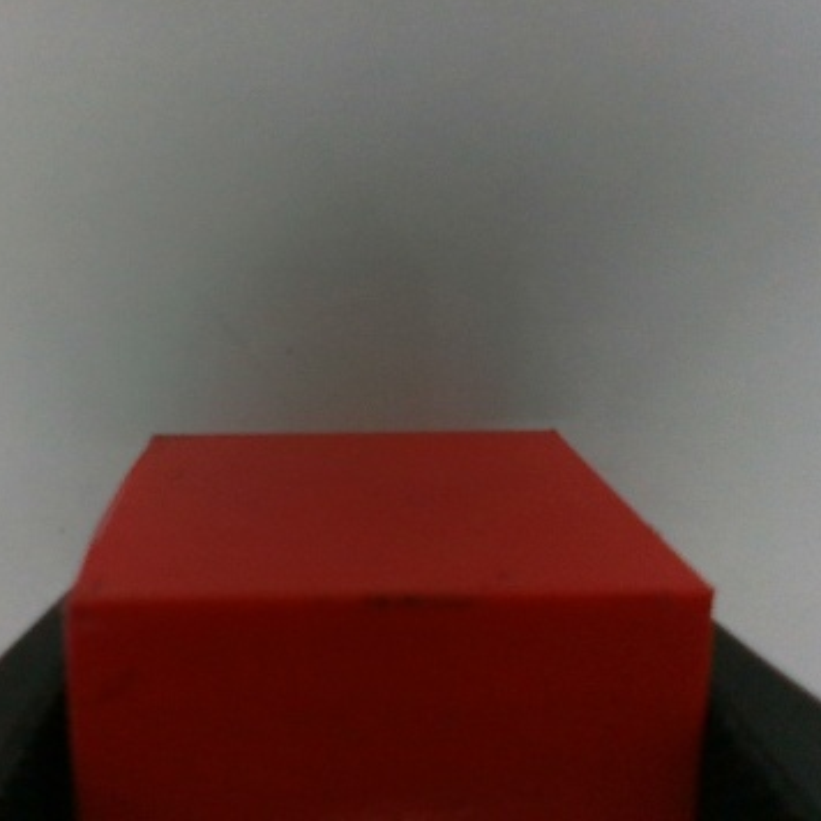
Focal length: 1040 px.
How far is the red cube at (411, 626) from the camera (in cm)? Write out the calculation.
Actual size ≈ 5.1 cm
Edge pixels: (65, 626), (711, 626)
Size in pixels = 711 - 65 = 646 px
Depth = focal length * actual size / size in pixels = 1040 * 5.1 / 646 = 8.2 cm
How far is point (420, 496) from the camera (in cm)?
10.9
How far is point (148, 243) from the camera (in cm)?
13.6
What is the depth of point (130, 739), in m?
0.083
